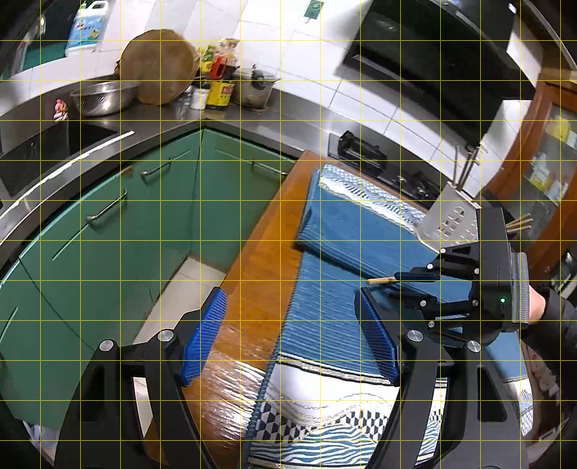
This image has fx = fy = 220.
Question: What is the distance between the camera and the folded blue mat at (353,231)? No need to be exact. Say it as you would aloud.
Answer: Fourteen inches.

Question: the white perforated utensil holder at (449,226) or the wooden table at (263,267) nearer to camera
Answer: The wooden table.

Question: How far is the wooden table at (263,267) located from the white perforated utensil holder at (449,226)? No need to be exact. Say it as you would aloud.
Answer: Sixteen inches.

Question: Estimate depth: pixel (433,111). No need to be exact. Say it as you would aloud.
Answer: Thirty-four inches.

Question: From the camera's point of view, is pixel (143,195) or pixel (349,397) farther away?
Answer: Pixel (143,195).

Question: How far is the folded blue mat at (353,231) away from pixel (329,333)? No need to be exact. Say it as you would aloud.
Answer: Eight inches.

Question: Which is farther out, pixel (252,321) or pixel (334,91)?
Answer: Pixel (334,91).

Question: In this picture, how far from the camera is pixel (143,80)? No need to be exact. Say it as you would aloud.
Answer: Twenty-one inches.

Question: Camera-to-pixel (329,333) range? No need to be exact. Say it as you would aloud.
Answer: Eight inches.

